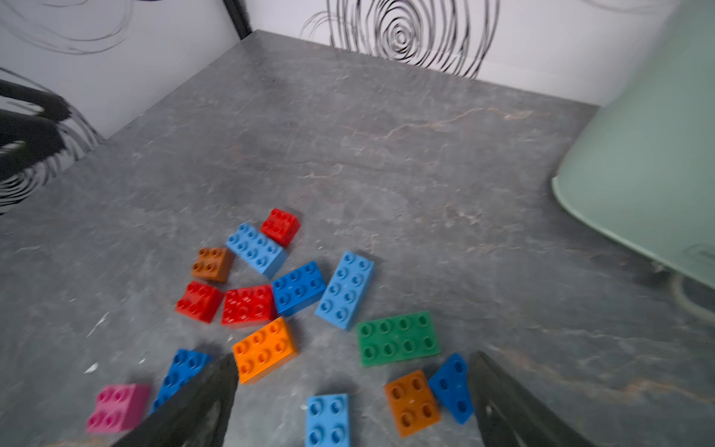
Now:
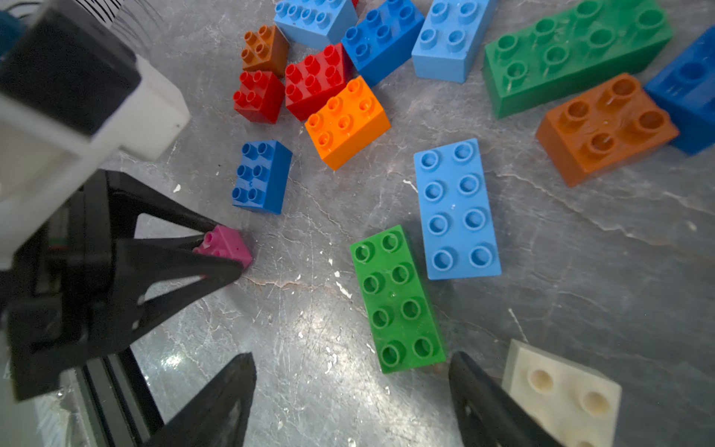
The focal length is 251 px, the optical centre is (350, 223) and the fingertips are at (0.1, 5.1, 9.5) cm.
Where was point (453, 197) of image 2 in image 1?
[327, 445]
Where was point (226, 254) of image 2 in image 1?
out of view
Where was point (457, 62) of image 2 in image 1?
[342, 328]
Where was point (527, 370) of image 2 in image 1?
out of view
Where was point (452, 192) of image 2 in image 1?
[327, 439]
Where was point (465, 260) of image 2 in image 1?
out of view
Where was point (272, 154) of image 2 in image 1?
[200, 368]
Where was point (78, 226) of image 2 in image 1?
out of view
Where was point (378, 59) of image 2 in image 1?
[294, 307]
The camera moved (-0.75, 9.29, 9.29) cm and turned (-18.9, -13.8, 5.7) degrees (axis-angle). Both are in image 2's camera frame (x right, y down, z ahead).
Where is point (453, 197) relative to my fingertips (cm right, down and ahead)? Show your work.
In image 1: (327, 445)
Lens distortion: small, but non-square pixels can throw off triangulation
Depth by eye ≈ 12.5 cm
Right of the camera = (x - centre x) × depth / focal length = (453 - 350) × 12.5 / 251 = 5.1 cm
Down from the camera = (y - centre y) × depth / focal length = (197 - 223) × 12.5 / 251 = -1.3 cm
Offset = (right, down, depth) - fingertips = (5.1, -1.3, 12.5) - (0.1, 5.1, 9.5) = (5.0, -6.4, 3.0) cm
Between the fingers? no
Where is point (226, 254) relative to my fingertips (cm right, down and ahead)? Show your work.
In image 1: out of view, so can't triangulate
Depth by eye ≈ 18.0 cm
Right of the camera = (x - centre x) × depth / focal length = (226 - 350) × 18.0 / 251 = -8.9 cm
Down from the camera = (y - centre y) × depth / focal length = (254 - 223) × 18.0 / 251 = 2.2 cm
Offset = (right, down, depth) - fingertips = (-8.9, 2.2, 18.0) - (0.1, 5.1, 9.5) = (-9.0, -2.9, 8.5) cm
Between the fingers? no
